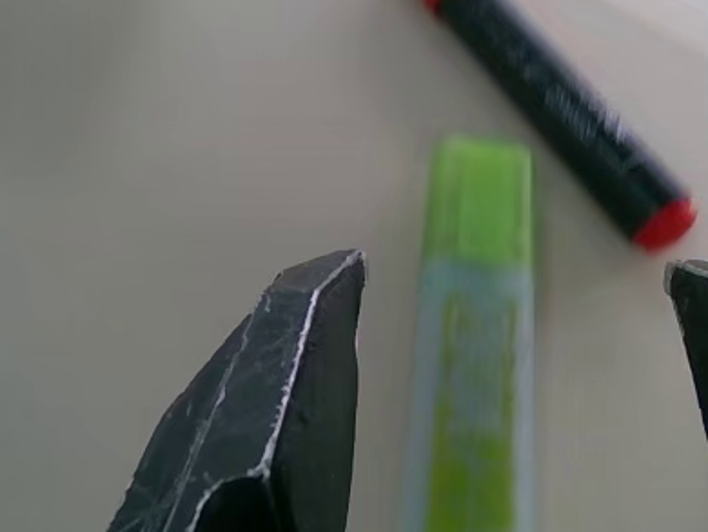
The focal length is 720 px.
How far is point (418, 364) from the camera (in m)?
0.146
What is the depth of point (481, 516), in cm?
12.9
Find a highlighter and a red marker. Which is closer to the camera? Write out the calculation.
Highlighter: pixel (476, 362), depth: about 14.5 cm
Red marker: pixel (545, 98), depth: about 17.9 cm
Compare the depths: 14.5 < 17.9
Closer to the camera: highlighter
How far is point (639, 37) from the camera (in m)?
0.205
